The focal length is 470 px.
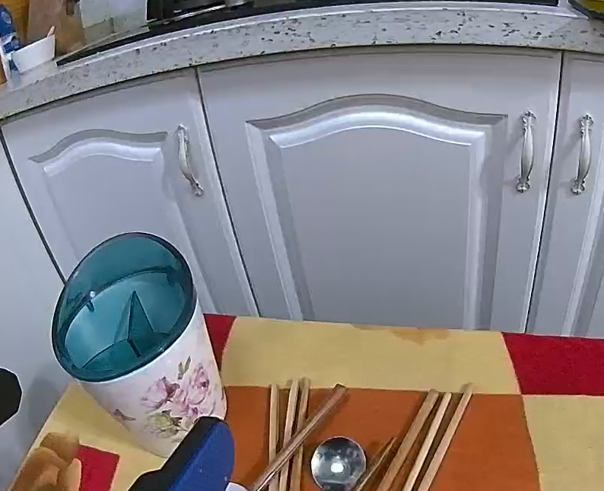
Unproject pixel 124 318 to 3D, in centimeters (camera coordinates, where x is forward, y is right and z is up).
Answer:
(36.9, -15.0, -5.6)

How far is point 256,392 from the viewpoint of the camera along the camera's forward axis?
393mm

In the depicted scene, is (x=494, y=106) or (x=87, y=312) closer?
(x=87, y=312)

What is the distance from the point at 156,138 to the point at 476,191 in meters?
0.449

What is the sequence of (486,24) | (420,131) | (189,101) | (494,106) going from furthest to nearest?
1. (189,101)
2. (420,131)
3. (494,106)
4. (486,24)

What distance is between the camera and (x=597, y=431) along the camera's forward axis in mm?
283

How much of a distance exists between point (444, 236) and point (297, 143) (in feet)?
0.766

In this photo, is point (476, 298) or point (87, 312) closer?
point (87, 312)

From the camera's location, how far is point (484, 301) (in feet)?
2.168

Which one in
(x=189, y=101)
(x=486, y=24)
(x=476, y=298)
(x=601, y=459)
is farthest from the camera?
(x=476, y=298)

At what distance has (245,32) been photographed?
19.74 inches

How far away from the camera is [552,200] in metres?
0.536

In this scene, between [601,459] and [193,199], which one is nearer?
[601,459]

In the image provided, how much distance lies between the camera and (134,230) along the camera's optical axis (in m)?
0.765

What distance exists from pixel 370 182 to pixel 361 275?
158 mm

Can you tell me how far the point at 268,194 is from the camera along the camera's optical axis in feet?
2.146

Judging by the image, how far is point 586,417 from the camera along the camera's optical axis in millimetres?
295

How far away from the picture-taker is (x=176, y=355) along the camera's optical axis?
30.3 cm

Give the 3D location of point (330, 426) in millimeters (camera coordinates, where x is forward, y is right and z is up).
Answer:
(348, 19, -141)

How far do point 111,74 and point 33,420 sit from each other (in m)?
0.659

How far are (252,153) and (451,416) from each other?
1.402 feet

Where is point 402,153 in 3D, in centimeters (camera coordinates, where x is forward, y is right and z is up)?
(56.4, 12.0, 11.5)

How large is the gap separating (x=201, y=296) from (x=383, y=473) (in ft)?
1.860
